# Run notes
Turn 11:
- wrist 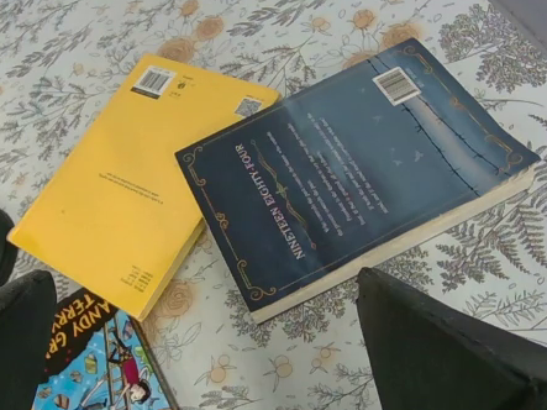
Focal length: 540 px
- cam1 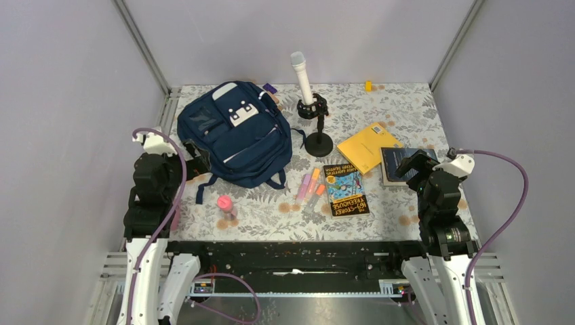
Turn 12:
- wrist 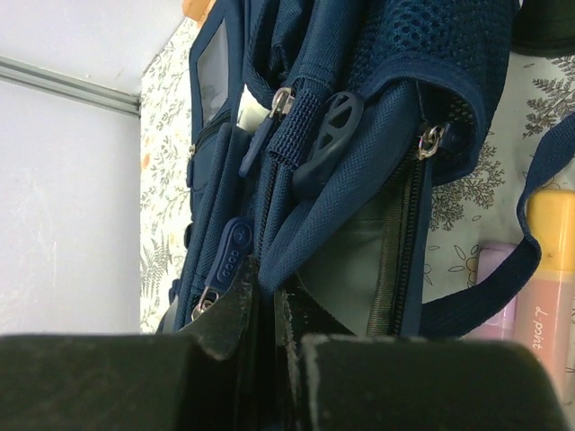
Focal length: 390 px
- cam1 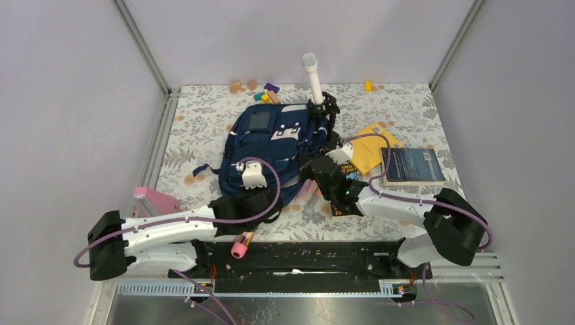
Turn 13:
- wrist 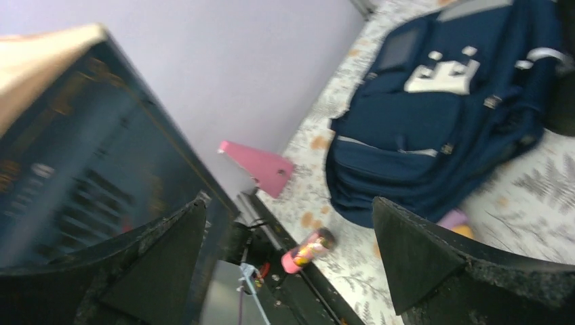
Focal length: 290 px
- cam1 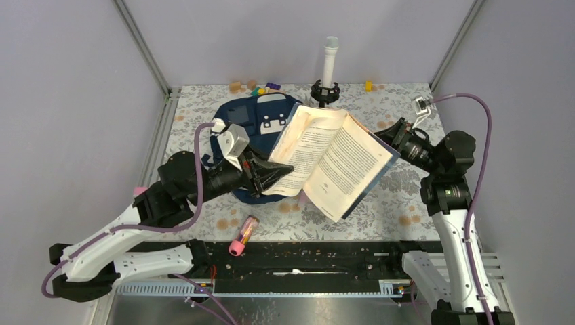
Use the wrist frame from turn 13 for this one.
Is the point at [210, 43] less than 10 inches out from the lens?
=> no
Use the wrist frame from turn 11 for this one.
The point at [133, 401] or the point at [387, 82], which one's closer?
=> the point at [133, 401]
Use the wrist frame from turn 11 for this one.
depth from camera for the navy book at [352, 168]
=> approx. 15.2 inches
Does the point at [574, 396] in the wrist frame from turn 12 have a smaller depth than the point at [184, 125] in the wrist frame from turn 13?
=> yes
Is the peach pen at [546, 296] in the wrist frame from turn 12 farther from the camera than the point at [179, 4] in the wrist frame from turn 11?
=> no
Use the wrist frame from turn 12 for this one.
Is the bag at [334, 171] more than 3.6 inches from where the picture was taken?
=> yes
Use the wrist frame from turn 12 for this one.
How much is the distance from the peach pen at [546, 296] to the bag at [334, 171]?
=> approx. 5.9 inches
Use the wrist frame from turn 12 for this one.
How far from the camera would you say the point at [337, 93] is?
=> approx. 4.6 inches
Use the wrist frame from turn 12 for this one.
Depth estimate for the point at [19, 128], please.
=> approx. 25.8 inches
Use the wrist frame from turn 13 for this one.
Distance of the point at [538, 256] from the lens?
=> approx. 13.8 inches
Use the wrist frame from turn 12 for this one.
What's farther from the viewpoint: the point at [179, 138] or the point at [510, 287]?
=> the point at [179, 138]
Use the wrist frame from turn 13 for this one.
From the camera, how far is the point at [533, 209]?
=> approx. 14.7 inches
